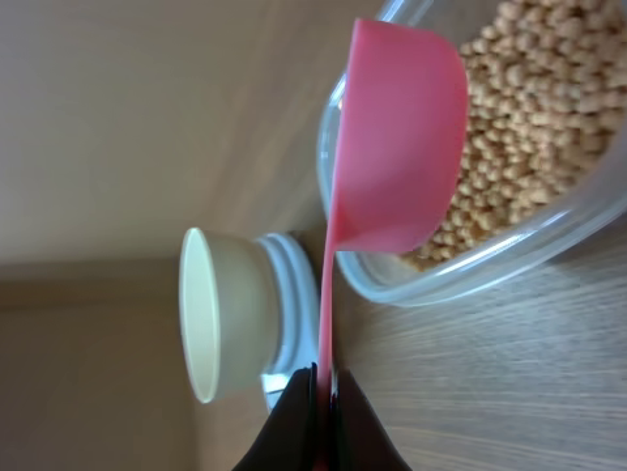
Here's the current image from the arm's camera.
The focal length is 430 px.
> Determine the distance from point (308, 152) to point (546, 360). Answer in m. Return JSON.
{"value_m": 0.287}
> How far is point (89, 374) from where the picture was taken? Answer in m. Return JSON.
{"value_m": 1.033}
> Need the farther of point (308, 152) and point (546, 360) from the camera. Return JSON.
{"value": "point (308, 152)"}
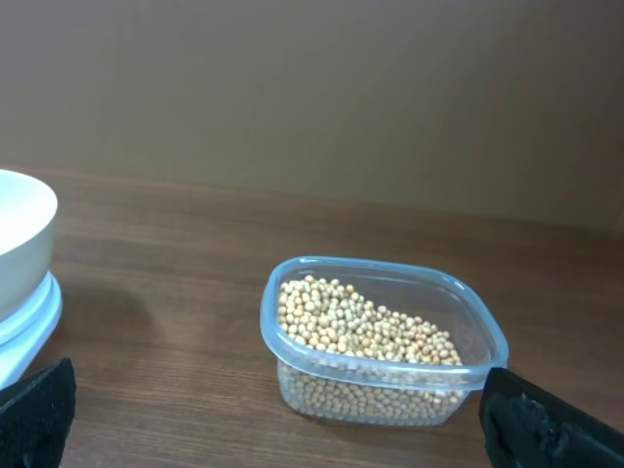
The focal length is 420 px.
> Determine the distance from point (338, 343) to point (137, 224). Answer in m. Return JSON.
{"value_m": 0.320}
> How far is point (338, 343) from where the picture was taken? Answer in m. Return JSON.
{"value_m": 0.272}
